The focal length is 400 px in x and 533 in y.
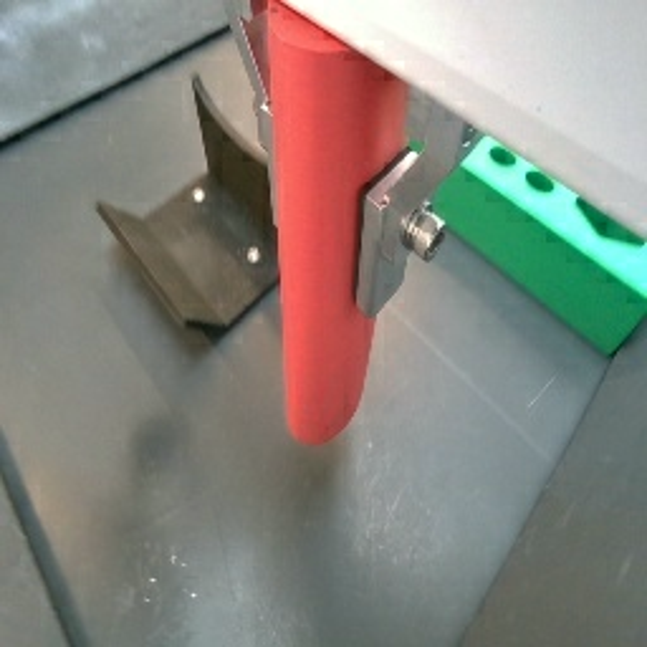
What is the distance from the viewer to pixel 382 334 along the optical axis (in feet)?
0.958

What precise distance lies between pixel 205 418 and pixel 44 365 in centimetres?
12.5

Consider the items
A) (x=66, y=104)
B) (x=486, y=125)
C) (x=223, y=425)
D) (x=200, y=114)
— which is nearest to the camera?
(x=486, y=125)

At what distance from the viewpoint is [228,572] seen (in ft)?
0.722

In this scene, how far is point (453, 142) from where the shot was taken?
0.095 meters

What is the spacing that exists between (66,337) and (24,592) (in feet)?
0.444

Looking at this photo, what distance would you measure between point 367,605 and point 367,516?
0.036 meters

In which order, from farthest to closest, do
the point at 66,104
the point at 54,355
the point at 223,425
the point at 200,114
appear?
the point at 66,104, the point at 200,114, the point at 54,355, the point at 223,425

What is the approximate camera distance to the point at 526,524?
223mm

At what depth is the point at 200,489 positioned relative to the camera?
0.241 m

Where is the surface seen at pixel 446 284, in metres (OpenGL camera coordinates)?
(0.104, 0.023, -0.314)

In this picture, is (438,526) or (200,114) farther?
(200,114)

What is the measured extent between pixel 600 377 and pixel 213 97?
412 mm

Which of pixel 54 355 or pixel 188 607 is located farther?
pixel 54 355

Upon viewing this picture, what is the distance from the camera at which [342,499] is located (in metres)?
0.239

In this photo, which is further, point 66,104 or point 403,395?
point 66,104

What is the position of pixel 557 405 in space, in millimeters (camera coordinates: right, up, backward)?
(164, -42, -266)

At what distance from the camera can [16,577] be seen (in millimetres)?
204

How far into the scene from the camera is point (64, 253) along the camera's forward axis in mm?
327

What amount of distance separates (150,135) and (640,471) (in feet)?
1.450

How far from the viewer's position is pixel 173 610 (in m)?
0.212

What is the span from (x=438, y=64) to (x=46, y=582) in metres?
0.267

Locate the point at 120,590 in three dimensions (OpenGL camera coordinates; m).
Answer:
(-0.108, -0.110, -0.215)
